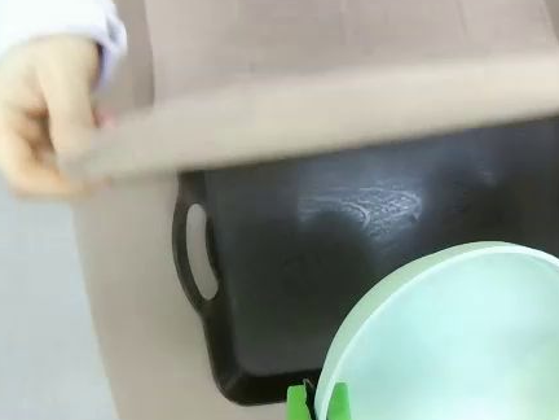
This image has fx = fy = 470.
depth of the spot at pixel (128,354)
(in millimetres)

439 millimetres.

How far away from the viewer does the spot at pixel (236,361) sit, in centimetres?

43.8 centimetres.

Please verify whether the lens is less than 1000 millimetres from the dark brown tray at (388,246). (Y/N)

Y.

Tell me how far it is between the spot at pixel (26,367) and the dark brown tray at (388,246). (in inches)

48.4 inches.

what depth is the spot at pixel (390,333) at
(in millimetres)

159 millimetres.

